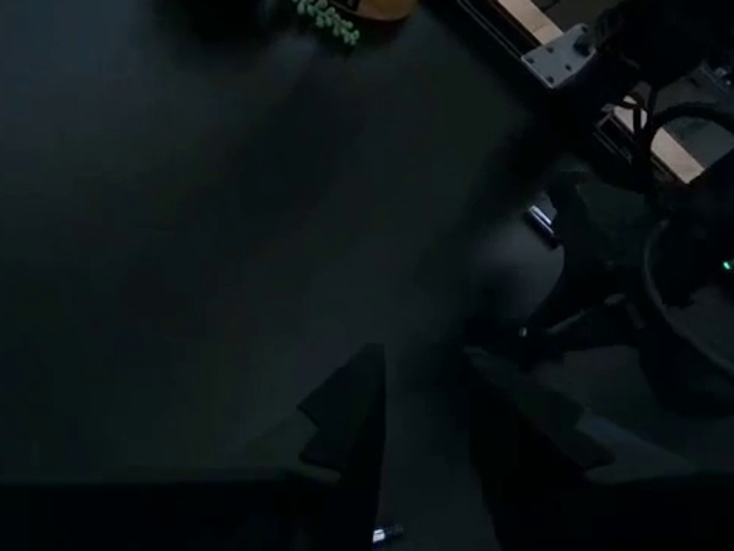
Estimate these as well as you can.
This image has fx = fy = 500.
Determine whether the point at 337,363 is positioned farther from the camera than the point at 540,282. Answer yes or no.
no
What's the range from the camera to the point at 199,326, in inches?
11.5
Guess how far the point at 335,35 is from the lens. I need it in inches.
18.6
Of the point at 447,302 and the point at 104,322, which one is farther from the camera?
point at 447,302
